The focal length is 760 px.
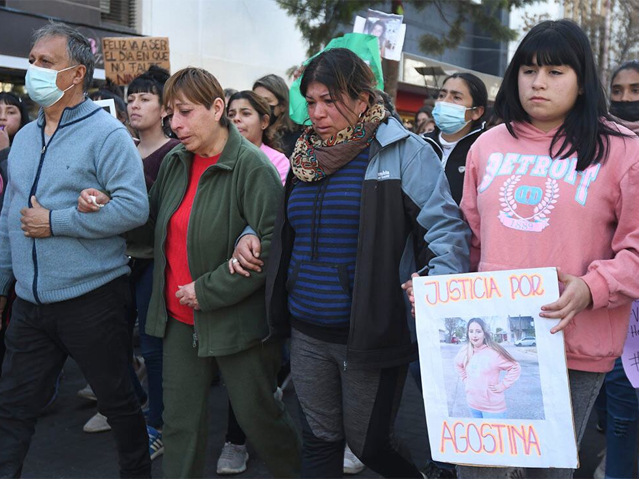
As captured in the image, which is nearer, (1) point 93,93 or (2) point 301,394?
(2) point 301,394

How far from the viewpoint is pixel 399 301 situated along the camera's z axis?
3166mm

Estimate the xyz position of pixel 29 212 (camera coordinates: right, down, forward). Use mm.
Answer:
(-1316, -123, 3428)

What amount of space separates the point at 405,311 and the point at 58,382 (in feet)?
12.3

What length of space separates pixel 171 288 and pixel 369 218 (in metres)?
1.21

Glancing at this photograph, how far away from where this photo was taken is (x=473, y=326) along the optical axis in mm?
2459

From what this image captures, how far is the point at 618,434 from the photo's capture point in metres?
3.65

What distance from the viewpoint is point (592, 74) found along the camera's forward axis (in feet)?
8.44

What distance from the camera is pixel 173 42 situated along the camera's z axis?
16.6m

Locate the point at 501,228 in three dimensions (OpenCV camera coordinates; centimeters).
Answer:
(63, -4, 260)

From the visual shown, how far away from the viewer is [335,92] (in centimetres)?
321

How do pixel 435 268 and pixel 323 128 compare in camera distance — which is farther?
pixel 323 128

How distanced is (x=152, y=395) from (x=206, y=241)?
1582 millimetres

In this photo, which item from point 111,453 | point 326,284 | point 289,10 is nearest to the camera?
point 326,284

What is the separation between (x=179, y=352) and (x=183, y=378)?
0.42ft

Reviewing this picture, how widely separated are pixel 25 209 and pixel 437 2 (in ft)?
38.6

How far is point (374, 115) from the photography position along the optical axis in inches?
129

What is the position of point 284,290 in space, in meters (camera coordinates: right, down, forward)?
(-0.16, 0.23, 3.43)

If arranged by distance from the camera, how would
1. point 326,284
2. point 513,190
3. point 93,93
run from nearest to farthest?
point 513,190
point 326,284
point 93,93

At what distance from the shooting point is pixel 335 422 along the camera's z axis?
3.37 meters

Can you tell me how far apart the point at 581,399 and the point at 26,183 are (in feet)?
8.53

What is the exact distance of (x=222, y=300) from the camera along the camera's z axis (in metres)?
3.50

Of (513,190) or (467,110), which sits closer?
(513,190)
